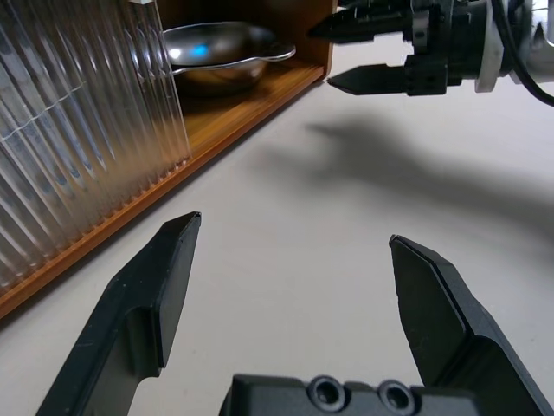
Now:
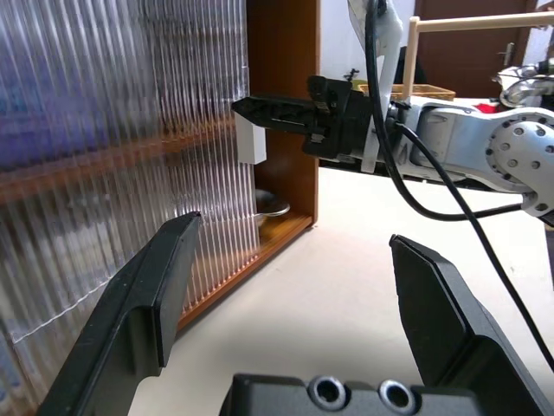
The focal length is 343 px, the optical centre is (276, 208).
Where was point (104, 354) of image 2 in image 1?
on the gripper
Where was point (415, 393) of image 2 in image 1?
on the gripper
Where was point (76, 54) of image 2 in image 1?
out of view
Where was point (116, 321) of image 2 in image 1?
on the gripper
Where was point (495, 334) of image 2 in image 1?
on the gripper
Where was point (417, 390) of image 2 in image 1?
on the gripper
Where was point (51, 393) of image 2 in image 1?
on the gripper
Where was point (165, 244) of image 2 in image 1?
on the gripper
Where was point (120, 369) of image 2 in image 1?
on the gripper
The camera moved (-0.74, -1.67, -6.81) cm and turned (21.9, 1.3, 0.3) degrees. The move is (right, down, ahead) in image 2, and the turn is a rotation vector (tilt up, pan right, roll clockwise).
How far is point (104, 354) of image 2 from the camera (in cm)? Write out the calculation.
Match in image 1: it moves with the camera, so can't triangulate
Estimated depth ≈ 6.0 cm
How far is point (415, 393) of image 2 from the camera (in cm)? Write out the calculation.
Match in image 1: it moves with the camera, so can't triangulate
Estimated depth ≈ 6.0 cm
